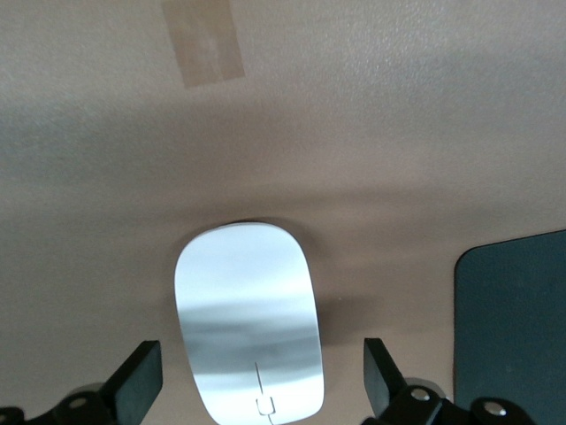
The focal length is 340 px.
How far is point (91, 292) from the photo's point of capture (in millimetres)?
158

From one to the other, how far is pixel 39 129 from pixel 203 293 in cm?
9.3

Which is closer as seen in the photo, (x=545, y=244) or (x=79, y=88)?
(x=79, y=88)

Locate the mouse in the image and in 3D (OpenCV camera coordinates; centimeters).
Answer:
(249, 310), at (-1.6, 4.1, 15.0)

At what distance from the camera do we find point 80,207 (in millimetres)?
145

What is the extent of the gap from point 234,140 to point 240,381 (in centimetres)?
10.9

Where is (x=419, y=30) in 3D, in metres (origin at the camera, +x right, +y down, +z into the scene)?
(0.053, -0.073, 0.134)

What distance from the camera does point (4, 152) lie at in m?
0.14

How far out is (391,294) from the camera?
17.1 centimetres

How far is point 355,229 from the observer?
15.9 centimetres

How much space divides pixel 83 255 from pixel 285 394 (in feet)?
0.37

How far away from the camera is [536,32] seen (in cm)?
13.8

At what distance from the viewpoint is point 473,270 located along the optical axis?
0.17 metres

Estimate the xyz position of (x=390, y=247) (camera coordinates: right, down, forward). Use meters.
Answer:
(0.050, 0.015, 0.163)

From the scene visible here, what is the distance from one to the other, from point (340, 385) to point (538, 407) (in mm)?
122

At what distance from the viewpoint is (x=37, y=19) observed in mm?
123

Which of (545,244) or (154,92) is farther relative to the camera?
(545,244)
